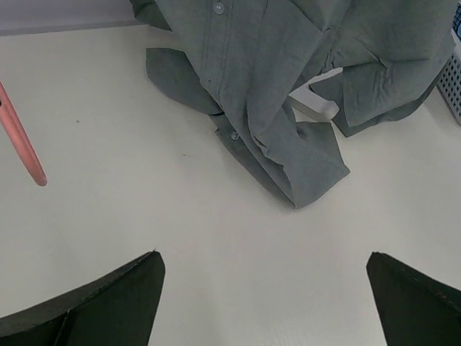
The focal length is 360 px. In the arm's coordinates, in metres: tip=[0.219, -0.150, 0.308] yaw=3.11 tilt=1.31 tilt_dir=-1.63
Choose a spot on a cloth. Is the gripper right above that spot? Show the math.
Cloth: pixel (255, 46)
Where the gripper would land: (235, 342)
Gap right in the picture ≈ -0.002 m
Gap up in the picture ≈ 0.286 m
Picture right, in the arm's axes = (cos(yaw), sin(yaw)) = (cos(3.11), sin(3.11)) = (-1.000, 0.032)
Picture up, in the arm's axes = (-sin(yaw), cos(yaw)) = (-0.032, -1.000)
Move = gap right × picture right + gap up × picture up = -0.002 × (-1.000, 0.032) + 0.286 × (-0.032, -1.000) = (-0.007, -0.286) m
Target = tip + move = (0.219, -0.150) + (-0.007, -0.286) = (0.212, -0.436) m
Length of the move = √((-0.007)² + (-0.286)²) = 0.286 m
Lined up (within 0.02 m)? 0.286 ≥ 0.02, so no
